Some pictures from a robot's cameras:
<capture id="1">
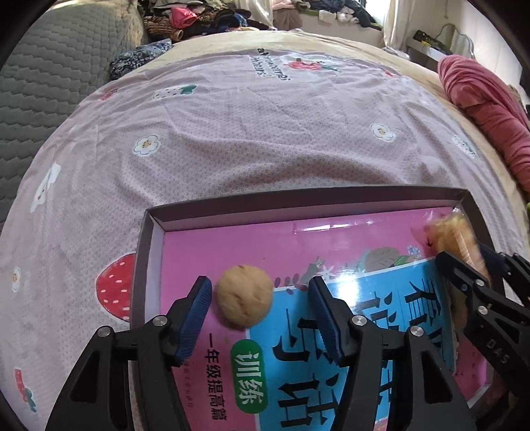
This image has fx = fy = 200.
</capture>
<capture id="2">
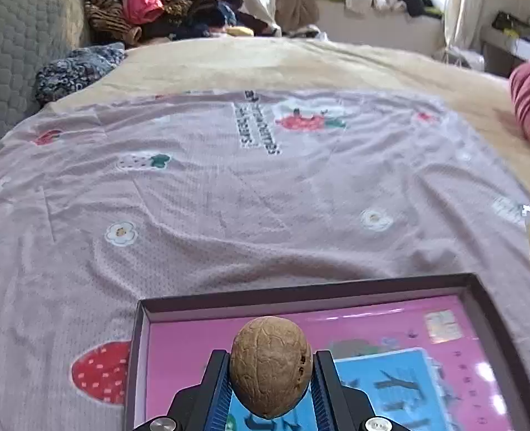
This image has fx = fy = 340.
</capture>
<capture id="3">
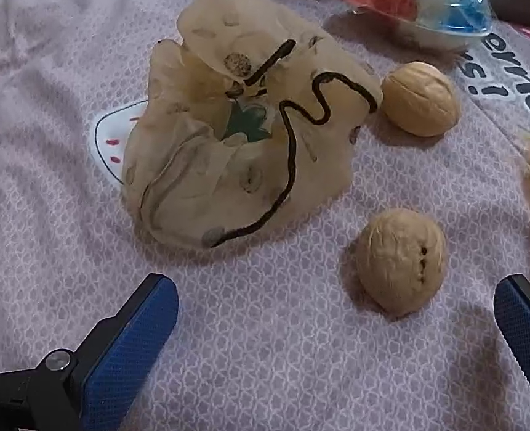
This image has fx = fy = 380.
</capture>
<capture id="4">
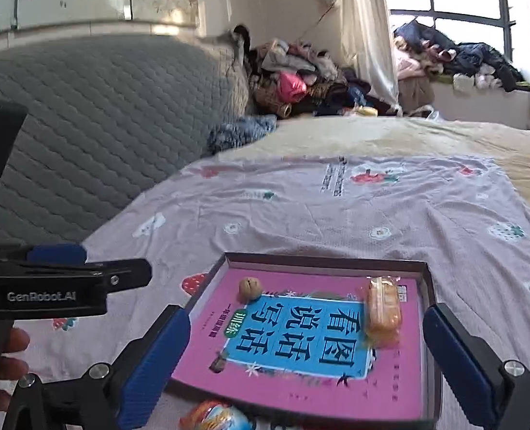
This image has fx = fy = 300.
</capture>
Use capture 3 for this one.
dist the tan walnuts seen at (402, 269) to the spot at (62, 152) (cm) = 14
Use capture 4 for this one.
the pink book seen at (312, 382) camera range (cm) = 27
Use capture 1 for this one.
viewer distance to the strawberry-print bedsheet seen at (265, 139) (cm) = 18
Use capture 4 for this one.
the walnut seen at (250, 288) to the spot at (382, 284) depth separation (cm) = 5
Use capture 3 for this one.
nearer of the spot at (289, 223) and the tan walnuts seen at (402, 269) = tan walnuts seen at (402, 269)
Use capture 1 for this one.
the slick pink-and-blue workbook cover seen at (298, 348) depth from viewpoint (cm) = 11
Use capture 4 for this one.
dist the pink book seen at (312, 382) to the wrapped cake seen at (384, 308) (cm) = 12
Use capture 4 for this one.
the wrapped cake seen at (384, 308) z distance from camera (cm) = 30
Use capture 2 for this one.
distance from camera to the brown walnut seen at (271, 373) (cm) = 10
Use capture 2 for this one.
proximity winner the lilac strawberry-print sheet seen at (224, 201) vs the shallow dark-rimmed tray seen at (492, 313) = shallow dark-rimmed tray
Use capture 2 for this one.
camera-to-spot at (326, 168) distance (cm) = 44
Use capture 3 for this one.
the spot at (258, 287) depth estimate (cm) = 12
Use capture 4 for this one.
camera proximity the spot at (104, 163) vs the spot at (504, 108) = spot at (104, 163)
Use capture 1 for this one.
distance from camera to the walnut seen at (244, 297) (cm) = 10
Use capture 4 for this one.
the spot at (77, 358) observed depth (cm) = 32
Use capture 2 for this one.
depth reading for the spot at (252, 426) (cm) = 20
